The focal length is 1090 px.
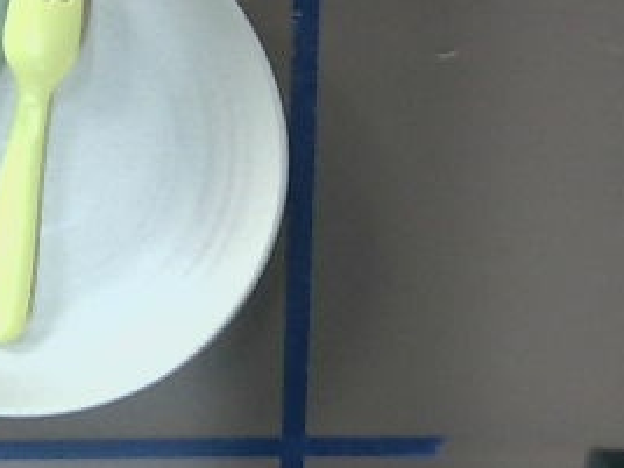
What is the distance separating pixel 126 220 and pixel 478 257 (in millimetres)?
136

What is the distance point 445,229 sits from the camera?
16.66 inches

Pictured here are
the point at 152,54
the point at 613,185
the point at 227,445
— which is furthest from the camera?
the point at 227,445

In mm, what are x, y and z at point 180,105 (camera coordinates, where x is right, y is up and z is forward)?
(-47, 46, 387)

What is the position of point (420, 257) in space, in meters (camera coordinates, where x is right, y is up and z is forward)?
(0.041, -0.009, 0.427)

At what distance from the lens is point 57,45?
0.358 metres

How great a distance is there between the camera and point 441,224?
42.2cm

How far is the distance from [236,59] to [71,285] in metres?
0.109

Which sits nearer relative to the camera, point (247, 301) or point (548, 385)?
point (247, 301)

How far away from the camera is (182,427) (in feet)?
1.461

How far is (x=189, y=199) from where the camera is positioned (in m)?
0.398

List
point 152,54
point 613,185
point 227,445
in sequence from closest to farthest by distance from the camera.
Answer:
point 152,54, point 613,185, point 227,445

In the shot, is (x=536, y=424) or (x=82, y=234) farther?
(x=536, y=424)

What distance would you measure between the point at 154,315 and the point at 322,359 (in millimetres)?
74

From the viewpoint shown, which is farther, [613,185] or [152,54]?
[613,185]

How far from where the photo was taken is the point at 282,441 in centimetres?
45.3

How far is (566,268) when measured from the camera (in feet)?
1.430

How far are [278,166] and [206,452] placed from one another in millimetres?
140

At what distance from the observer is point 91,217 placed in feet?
1.311

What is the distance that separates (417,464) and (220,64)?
0.637ft

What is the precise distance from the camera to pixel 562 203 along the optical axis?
42.4cm

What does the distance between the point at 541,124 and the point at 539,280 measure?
0.064 meters

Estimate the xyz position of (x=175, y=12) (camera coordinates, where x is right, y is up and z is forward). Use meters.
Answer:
(-0.047, 0.076, 0.370)
